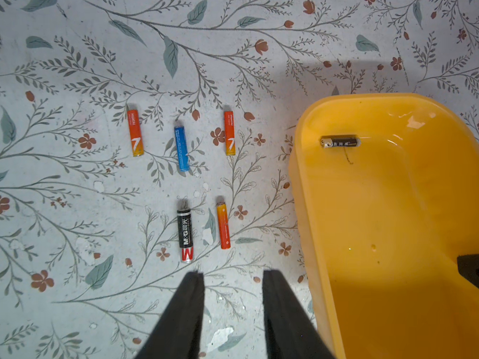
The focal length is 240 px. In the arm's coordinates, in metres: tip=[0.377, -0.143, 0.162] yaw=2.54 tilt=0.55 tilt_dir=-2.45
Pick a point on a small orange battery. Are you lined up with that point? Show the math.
Small orange battery: at (221, 208)
Where the gripper would land: (216, 208)
Offset right in the picture ≈ 0.005 m
Offset up in the picture ≈ 0.000 m
Picture right, in the arm's axes = (cos(yaw), sin(yaw)) = (cos(2.54), sin(2.54)) = (-0.824, 0.566)
Picture up, in the arm's axes = (-sin(yaw), cos(yaw)) = (-0.566, -0.824)
Move = offset right × picture right + offset up × picture up = 0.005 × (-0.824, 0.566) + 0.000 × (-0.566, -0.824) = (-0.004, 0.003) m
Goal = tip + move = (0.377, -0.143) + (-0.004, 0.003) = (0.373, -0.140) m
Distance to move = √((-0.004)² + 0.003²) = 0.005 m
Lined up (within 0.02 m)? 0.005 < 0.02, so yes
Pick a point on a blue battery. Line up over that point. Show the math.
Blue battery: at (183, 159)
Where the gripper would land: (216, 208)
Offset right in the picture ≈ -0.033 m
Offset up in the picture ≈ 0.046 m
Picture right, in the arm's axes = (cos(yaw), sin(yaw)) = (cos(2.54), sin(2.54)) = (-0.824, 0.566)
Picture up, in the arm's axes = (-sin(yaw), cos(yaw)) = (-0.566, -0.824)
Move = offset right × picture right + offset up × picture up = -0.033 × (-0.824, 0.566) + 0.046 × (-0.566, -0.824) = (0.001, -0.057) m
Goal = tip + move = (0.377, -0.143) + (0.001, -0.057) = (0.378, -0.200) m
Distance to move = √(0.001² + (-0.057)²) = 0.057 m
Already lined up (within 0.02 m)? 0.057 ≥ 0.02, so no
